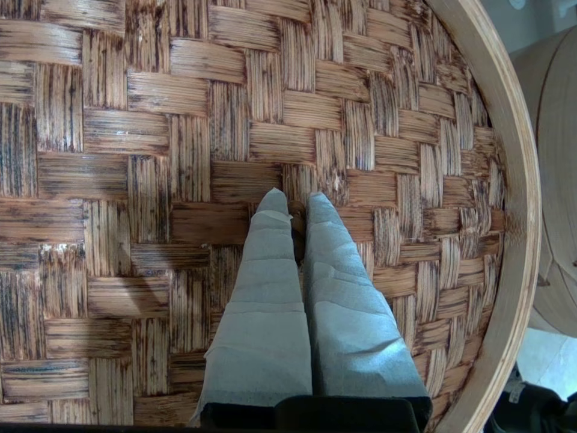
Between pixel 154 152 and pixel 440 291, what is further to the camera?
pixel 440 291

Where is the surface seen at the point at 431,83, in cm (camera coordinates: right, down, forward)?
(6.0, -5.5, 16.8)

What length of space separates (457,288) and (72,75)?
0.177 meters

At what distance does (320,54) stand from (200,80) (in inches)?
1.85

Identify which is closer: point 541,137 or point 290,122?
point 290,122

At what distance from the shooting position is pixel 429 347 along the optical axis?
0.180 m

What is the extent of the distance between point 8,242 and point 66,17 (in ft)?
0.216

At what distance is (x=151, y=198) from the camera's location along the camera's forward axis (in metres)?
0.121

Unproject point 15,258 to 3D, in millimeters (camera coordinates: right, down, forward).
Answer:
(-78, 12, 105)

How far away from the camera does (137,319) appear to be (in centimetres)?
12.2

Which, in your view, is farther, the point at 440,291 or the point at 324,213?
the point at 440,291

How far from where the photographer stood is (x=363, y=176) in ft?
0.513

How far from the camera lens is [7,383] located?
10.6cm

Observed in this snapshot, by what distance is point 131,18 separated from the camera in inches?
4.48

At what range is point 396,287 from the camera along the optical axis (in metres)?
0.168

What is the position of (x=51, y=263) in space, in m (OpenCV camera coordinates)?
(-0.069, 0.014, 0.109)

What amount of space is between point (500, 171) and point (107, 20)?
17.5 centimetres

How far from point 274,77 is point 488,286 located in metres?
0.144

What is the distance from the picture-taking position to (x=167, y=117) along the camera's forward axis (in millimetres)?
121

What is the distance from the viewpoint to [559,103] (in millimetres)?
264

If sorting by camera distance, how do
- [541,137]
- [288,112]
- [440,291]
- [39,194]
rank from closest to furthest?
[39,194], [288,112], [440,291], [541,137]

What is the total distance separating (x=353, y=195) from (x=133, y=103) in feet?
0.281

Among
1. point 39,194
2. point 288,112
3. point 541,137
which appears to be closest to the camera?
point 39,194
